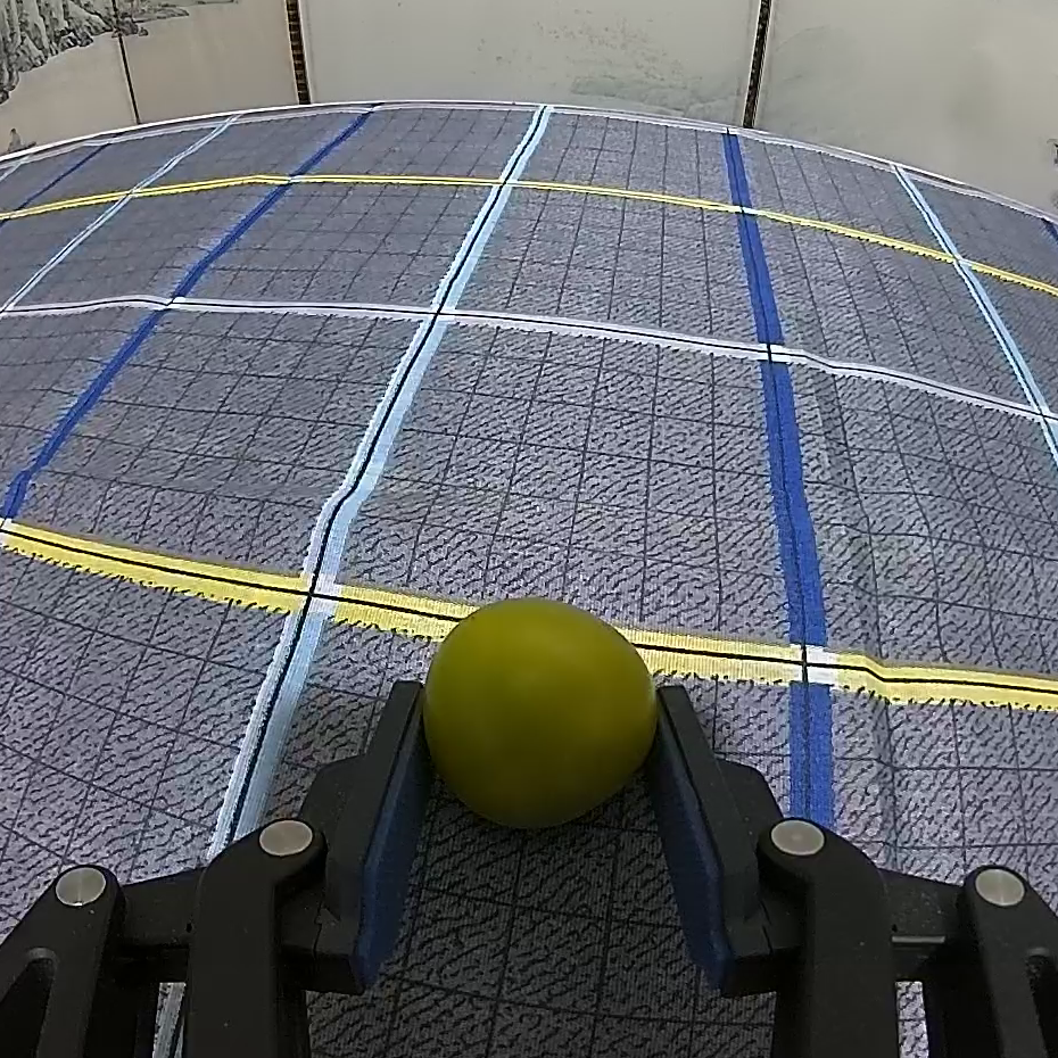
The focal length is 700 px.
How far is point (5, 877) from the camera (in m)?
0.098
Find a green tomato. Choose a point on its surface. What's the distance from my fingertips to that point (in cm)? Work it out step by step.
Where the fingertips would meet: pixel (539, 719), depth ≈ 12.9 cm
Green tomato: pixel (542, 701), depth ≈ 9.7 cm
Ahead = object depth - fingertip depth = 9.7 - 12.9 = -3.2 cm
Right of the fingertips ≈ 0.0 cm
Down from the fingertips ≈ -1.2 cm
Distance = √(ahead² + right² + down²) = √((-3.2)² + 0.0² + (-1.2)²) = 3.4 cm
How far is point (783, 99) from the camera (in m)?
0.574
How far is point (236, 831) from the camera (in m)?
0.112
